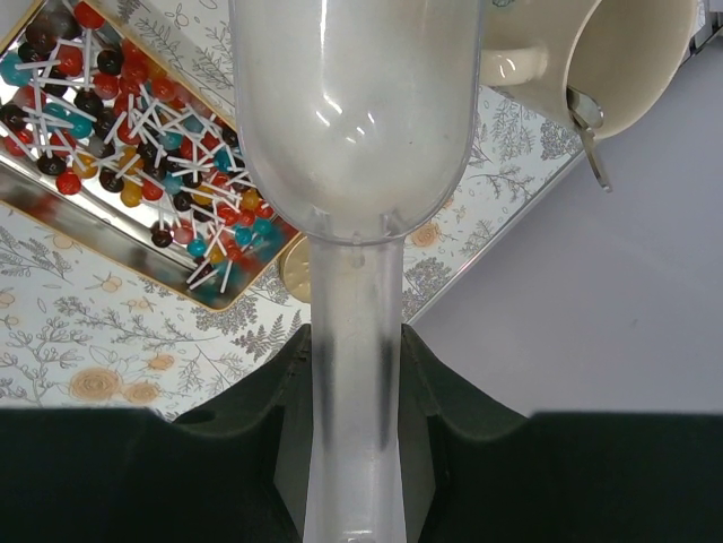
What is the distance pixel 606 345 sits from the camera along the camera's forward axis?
40.9 cm

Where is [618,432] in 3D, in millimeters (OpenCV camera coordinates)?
(19, 12, 33)

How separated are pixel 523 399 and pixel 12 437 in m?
0.45

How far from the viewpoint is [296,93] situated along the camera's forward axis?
0.328 feet

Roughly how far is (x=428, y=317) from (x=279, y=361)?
43.2cm

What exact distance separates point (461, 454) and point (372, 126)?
78mm

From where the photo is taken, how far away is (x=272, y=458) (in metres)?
0.06

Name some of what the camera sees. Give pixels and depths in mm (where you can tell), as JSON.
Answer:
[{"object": "spoon", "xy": [589, 111], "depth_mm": 232}, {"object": "empty clear plastic scoop", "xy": [356, 102]}]

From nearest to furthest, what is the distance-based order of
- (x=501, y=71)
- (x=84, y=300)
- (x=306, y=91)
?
(x=306, y=91) → (x=501, y=71) → (x=84, y=300)

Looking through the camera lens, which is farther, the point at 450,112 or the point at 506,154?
the point at 506,154

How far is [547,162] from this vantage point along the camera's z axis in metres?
0.46

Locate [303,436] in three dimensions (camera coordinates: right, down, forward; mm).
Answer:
(-13, 35, 96)

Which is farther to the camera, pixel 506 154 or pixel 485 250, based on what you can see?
pixel 485 250

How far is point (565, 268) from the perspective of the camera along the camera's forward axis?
0.47 meters

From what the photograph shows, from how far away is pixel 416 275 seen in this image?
1.549 feet

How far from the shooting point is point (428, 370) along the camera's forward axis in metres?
0.10

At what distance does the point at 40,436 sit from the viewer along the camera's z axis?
33 millimetres

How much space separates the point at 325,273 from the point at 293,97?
0.04 meters
